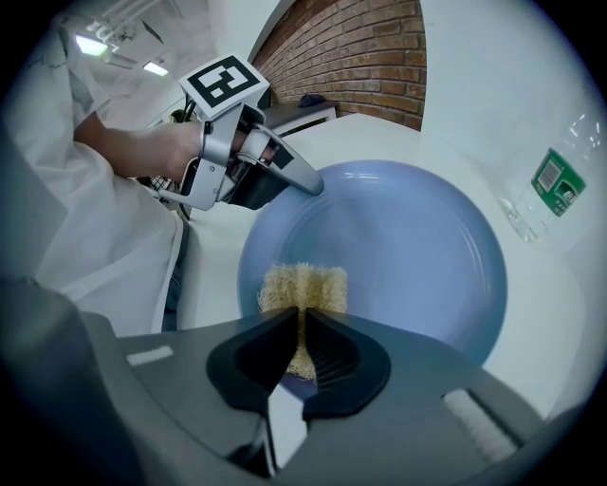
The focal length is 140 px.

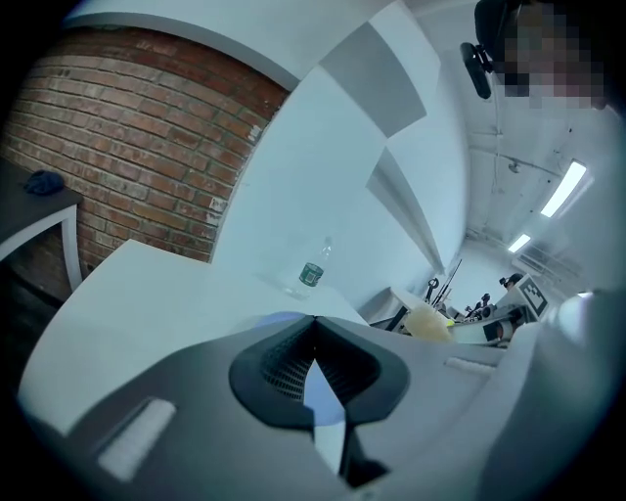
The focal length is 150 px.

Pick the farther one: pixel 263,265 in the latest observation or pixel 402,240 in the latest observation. Pixel 402,240 in the latest observation
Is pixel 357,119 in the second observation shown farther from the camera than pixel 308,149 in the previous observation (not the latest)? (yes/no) Yes
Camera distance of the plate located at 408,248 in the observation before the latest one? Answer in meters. 0.132 m
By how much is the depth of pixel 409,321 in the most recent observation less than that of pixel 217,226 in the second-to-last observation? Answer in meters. 0.089 m
